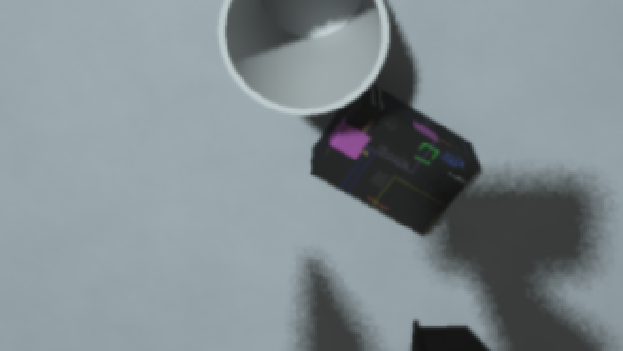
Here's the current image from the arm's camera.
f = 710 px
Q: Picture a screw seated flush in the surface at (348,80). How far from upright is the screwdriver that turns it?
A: 89°
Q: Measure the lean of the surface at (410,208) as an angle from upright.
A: 90°
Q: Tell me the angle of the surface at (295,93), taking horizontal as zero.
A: 89°
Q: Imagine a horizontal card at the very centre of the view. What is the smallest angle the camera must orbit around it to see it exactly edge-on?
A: 62°
